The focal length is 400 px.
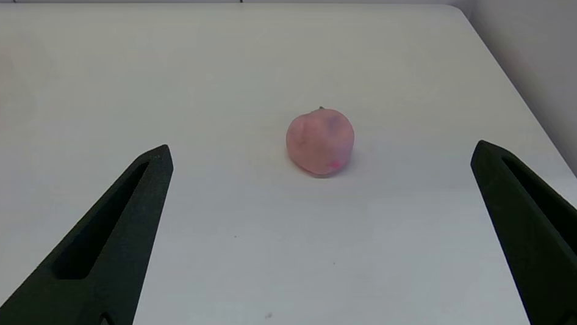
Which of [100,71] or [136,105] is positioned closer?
[136,105]

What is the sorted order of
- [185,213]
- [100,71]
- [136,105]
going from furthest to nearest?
[100,71], [136,105], [185,213]

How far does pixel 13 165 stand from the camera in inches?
16.34

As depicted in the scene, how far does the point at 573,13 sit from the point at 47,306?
0.567m

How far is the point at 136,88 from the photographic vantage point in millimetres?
515

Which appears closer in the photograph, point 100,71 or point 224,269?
point 224,269

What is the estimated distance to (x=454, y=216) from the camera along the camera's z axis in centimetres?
35.4

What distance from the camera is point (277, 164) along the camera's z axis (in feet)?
1.336

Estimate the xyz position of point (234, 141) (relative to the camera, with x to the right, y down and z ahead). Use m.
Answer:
(-0.060, -0.023, 0.436)

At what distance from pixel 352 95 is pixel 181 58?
10.08 inches

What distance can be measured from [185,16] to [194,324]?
54.2 cm

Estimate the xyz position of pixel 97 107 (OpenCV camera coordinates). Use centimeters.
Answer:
(-23.7, -6.8, 48.7)

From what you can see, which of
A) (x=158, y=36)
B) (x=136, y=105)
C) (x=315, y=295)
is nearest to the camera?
(x=315, y=295)

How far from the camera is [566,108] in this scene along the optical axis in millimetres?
456

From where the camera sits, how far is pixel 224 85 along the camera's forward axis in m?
0.517

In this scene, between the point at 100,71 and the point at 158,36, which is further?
the point at 158,36

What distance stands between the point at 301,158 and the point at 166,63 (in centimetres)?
29.1

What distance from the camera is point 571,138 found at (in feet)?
1.463

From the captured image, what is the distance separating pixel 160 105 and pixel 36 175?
0.156 metres

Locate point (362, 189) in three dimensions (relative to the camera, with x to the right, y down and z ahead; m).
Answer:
(0.071, 0.026, 0.381)

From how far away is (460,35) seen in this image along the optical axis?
0.604 meters

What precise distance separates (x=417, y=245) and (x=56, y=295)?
307 mm

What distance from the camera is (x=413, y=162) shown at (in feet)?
1.331
